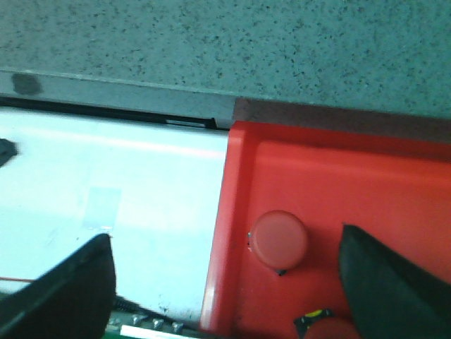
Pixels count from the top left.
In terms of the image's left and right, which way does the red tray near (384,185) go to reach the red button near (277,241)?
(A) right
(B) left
(B)

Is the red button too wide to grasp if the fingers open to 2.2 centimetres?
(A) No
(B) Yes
(B)

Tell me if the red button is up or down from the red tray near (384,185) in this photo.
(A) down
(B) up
(A)

